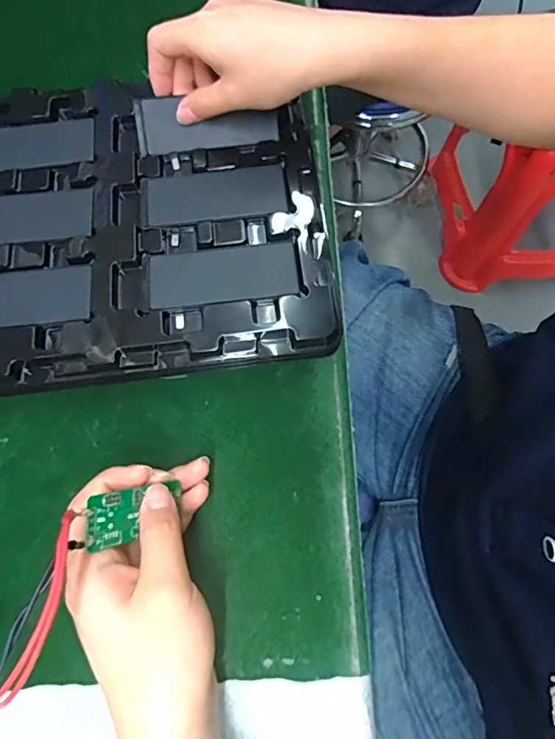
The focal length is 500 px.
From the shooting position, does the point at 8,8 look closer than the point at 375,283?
Yes

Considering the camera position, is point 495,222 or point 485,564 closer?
point 485,564

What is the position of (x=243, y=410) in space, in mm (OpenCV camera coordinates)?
(-21, 24, 314)

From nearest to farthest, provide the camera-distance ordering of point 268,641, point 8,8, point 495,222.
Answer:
point 268,641
point 8,8
point 495,222

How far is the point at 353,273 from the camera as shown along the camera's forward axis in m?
0.567

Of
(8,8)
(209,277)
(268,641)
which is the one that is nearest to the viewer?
(268,641)

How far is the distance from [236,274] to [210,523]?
14.7 centimetres

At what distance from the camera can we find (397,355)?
0.542 metres

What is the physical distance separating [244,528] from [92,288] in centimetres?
16.9

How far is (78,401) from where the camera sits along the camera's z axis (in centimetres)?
31.9

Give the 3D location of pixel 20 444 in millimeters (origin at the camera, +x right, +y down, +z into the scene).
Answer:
(-156, 44, 314)

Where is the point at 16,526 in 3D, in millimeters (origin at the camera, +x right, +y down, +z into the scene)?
(-149, 88, 300)

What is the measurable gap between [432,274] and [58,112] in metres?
0.926

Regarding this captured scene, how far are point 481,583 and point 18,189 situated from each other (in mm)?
388

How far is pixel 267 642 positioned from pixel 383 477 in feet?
0.936

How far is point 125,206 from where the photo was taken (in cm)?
32.3

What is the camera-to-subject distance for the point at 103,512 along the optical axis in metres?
0.244

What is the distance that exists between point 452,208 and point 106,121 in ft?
3.010

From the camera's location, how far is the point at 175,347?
0.981 feet

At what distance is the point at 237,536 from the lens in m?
0.296

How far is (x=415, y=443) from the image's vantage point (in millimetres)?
519

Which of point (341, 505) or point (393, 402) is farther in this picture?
point (393, 402)

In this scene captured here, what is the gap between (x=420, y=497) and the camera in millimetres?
477
